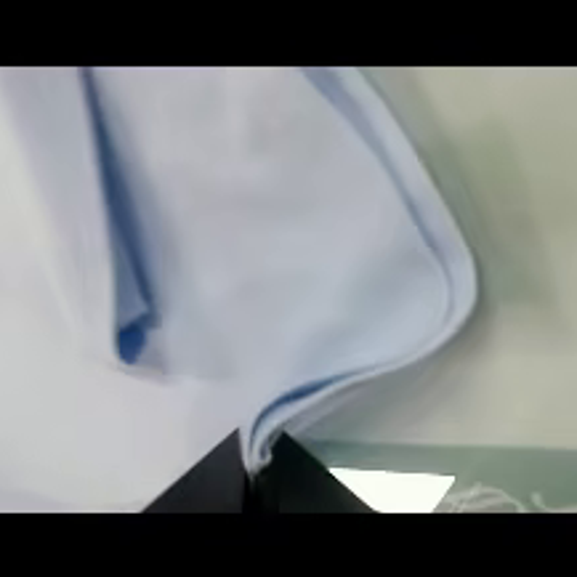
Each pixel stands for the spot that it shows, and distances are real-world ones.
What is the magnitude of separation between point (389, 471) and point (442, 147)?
119 millimetres

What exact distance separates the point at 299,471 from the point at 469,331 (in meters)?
0.065

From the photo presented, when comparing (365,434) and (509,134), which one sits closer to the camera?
(509,134)

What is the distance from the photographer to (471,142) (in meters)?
0.155

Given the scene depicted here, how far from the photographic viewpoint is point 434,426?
0.656 ft

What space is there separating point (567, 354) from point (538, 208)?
0.040 metres

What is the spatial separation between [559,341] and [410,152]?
0.206 ft

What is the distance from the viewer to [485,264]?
167 mm

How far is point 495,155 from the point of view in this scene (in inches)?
6.05

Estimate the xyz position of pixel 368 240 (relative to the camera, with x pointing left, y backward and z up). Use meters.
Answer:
(-0.024, -0.187, 0.014)

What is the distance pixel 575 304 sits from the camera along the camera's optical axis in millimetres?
157

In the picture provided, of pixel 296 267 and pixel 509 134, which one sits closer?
pixel 509 134

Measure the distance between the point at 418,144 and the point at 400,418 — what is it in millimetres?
93

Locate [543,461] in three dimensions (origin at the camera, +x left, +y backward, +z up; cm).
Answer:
(-7.5, -18.1, -5.1)

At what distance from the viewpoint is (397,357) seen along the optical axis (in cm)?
19.8

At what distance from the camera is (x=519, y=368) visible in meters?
0.174

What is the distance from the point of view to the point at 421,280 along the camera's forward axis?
0.183 meters

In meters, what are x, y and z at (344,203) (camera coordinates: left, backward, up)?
(-0.017, -0.188, 0.026)

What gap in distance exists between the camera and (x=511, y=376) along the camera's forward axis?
176mm

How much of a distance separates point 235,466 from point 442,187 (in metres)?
0.091
